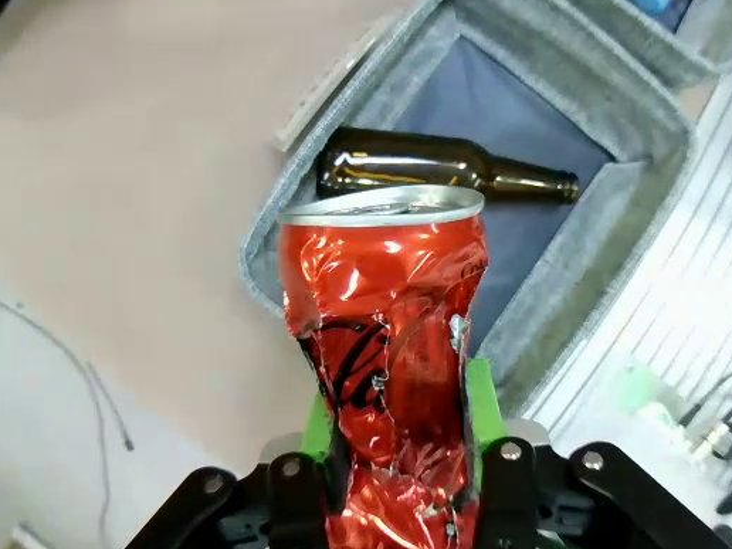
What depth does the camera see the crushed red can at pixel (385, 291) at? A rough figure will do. It's roughly 12 centimetres from the lens.
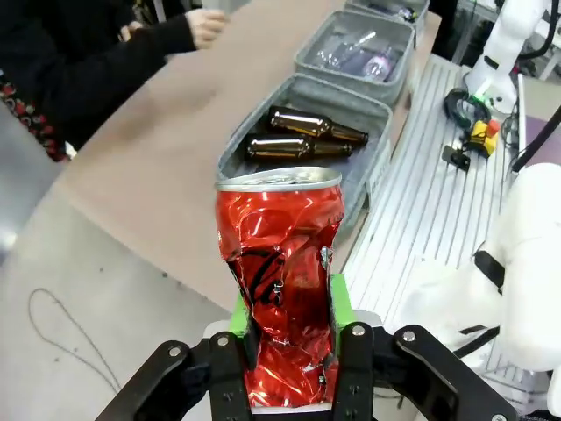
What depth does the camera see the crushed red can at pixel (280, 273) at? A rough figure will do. It's roughly 12 centimetres from the lens.
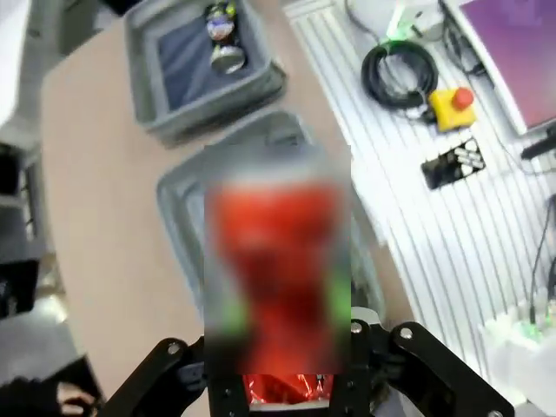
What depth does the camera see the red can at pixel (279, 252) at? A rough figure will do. It's roughly 11 centimetres from the lens.
